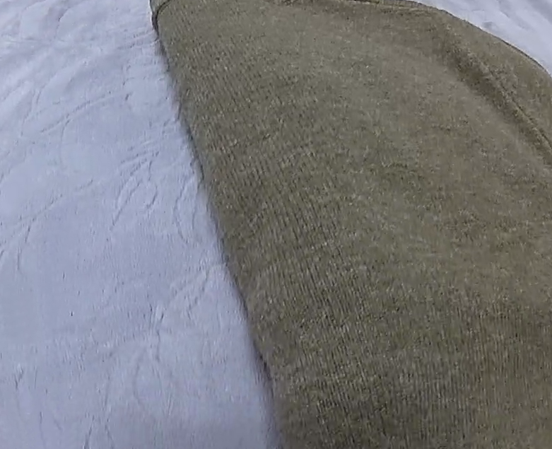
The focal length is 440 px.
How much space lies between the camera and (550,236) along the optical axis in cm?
17.0

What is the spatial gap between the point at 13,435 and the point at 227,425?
0.08 meters

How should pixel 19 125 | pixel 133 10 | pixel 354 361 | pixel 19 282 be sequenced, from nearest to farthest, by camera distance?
pixel 354 361, pixel 19 282, pixel 19 125, pixel 133 10

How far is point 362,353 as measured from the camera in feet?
0.40

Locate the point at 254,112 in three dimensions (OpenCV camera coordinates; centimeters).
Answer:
(-0.8, -4.5, 17.1)

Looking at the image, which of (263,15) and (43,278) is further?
(263,15)

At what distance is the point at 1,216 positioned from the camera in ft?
0.55

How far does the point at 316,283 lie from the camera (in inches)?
5.27

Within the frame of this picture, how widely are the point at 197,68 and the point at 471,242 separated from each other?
138mm

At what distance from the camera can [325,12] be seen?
242mm

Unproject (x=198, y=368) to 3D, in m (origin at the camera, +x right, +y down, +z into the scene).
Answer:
(-0.027, 0.049, 0.144)

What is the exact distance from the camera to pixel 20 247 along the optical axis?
16.0 cm

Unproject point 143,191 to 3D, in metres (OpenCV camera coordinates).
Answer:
(-0.056, -0.015, 0.180)

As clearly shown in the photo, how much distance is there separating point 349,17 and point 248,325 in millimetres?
193

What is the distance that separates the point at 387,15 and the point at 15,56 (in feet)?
0.74

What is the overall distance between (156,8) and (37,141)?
4.19 inches

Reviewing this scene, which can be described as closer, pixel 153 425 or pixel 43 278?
pixel 153 425

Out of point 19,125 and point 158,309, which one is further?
point 19,125

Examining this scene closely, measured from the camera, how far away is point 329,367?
0.394ft

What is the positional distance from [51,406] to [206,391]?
0.06m

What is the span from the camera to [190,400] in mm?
137

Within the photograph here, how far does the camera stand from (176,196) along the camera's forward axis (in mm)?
181

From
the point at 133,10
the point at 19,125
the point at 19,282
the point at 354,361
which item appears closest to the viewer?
the point at 354,361
